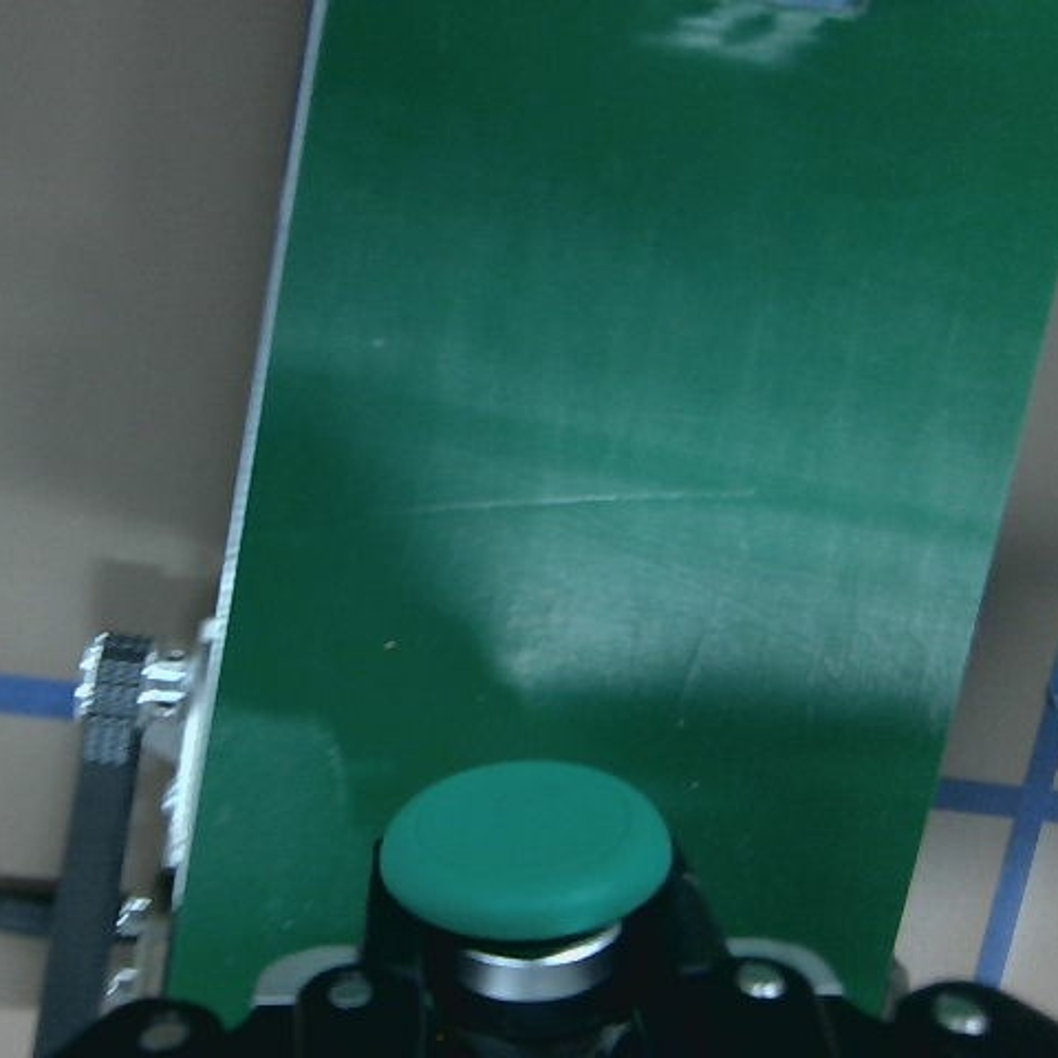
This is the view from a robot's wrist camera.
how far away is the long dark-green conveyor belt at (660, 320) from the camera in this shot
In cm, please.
19.1 centimetres
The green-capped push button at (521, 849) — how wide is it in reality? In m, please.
0.038 metres
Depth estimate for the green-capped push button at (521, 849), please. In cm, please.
13.1 centimetres
